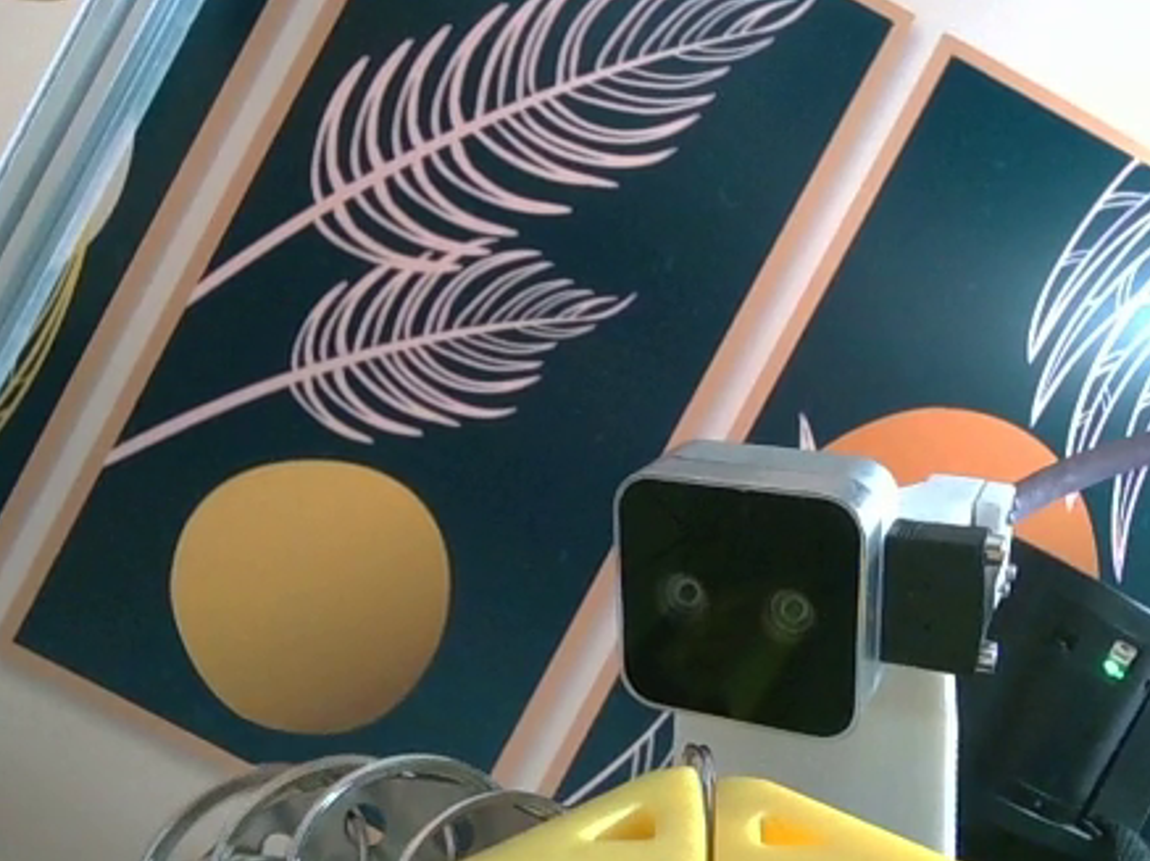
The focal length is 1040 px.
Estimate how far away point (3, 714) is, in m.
0.658
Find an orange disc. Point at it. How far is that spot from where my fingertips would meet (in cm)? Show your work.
Where the fingertips would meet: at (702, 830), depth ~ 9.4 cm
Orange disc: at (311, 599), depth ~ 66.2 cm
Forward = object depth - fingertip depth = 66.2 - 9.4 = 56.8 cm
Right of the fingertips ~ -24.1 cm
Down from the fingertips ~ 6.0 cm
Total distance = sqrt(forward**2 + right**2 + down**2) = sqrt(56.8**2 + (-24.1)**2 + 6.0**2) = 62.0 cm
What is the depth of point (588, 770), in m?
0.671
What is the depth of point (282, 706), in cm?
66.4
